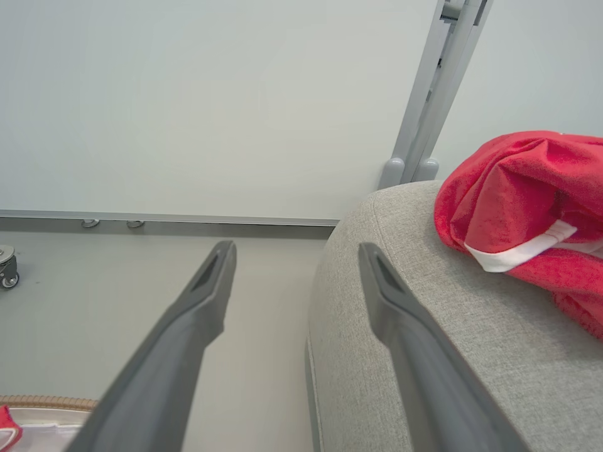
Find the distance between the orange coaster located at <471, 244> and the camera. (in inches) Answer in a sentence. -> This image doesn't seem to have an orange coaster in it.
camera to point <107, 118> distance pls
(in inches) Tell me briefly. -> It's roughly 20.1 inches from the lens.
Give the pixel coordinates of a plain off-white wall. -> <166, 94>
Tell which is farther away: point <94, 164> or point <416, 389>. Tell me briefly. -> Looks like point <94, 164>.
Point to a thin metal strip, then give the depth in inches. -> <198, 218>, 26.4 inches
I want to know how far the light grey metal post located at <437, 81> is from the camera. (in inches) Tell me briefly. -> That's 20.7 inches.
Locate a small caster and estimate the distance from the camera (inches). -> <5, 281>, 21.4 inches
